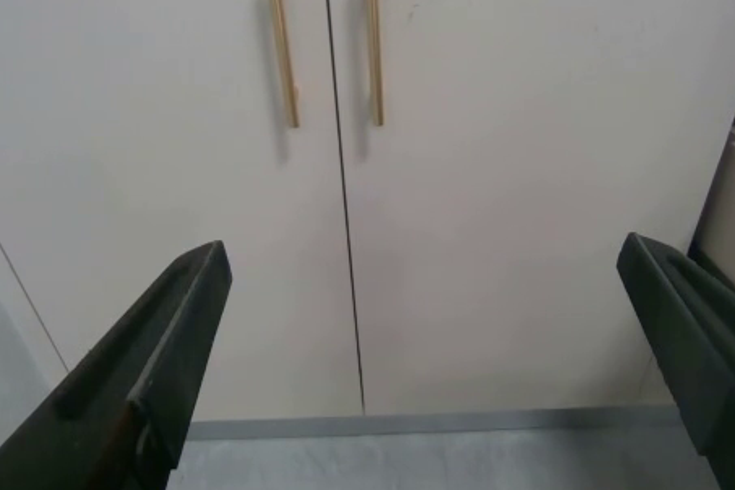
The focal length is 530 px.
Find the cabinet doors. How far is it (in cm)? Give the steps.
Position in the image: (521, 192)
Edge pixels: (348, 197), (704, 197)
Size in pixels = 704 - 348 = 356 px
Real size: about 39.5 cm
Distance from the camera = focal length * real size / size in pixels = 530 * 39.5 / 356 = 58.8 cm
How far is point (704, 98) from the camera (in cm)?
51.7
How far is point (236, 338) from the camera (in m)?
0.692
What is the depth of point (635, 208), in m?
0.589
